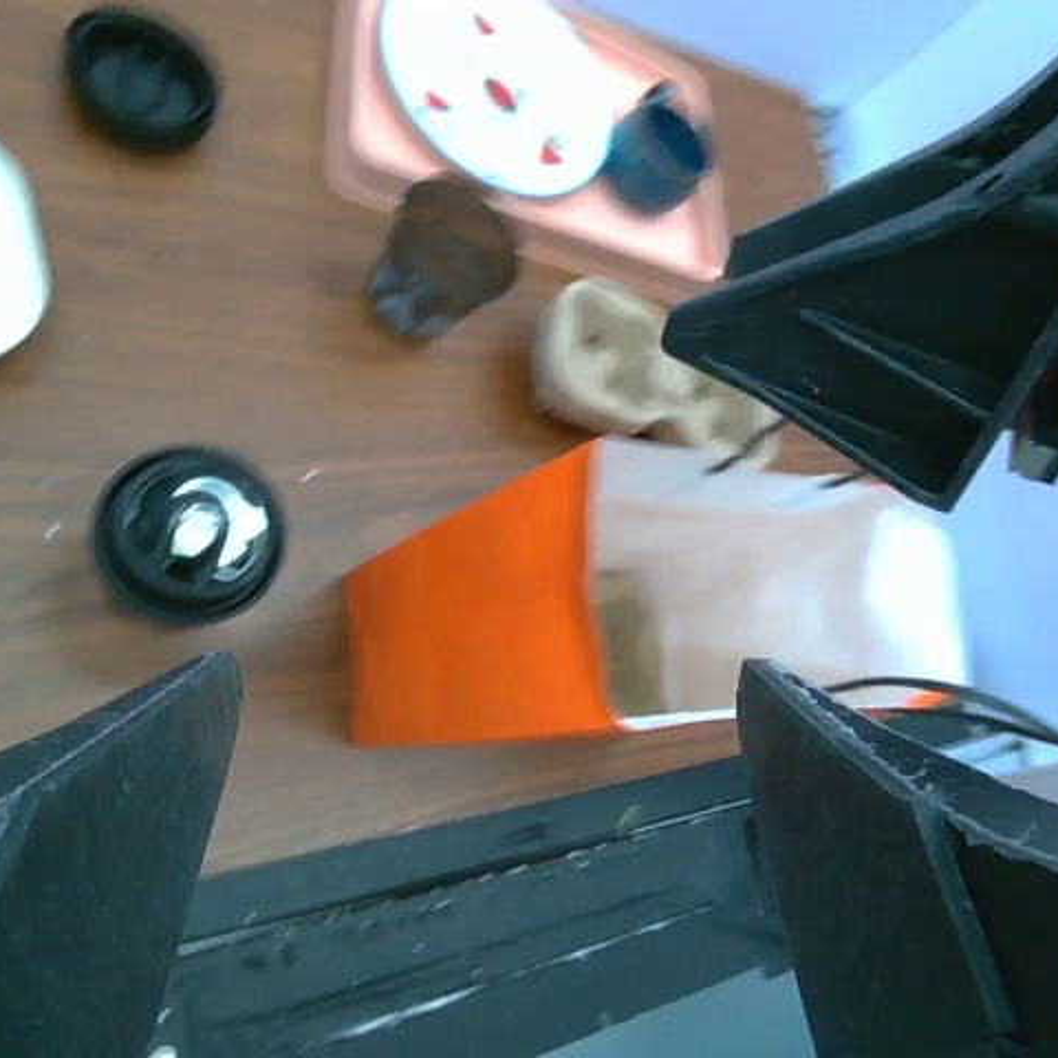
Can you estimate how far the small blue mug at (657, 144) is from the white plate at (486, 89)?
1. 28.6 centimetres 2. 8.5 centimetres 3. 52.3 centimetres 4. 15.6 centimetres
4.
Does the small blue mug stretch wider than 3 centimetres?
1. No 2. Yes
2.
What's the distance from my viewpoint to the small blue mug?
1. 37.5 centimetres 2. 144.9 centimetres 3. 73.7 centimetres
3.
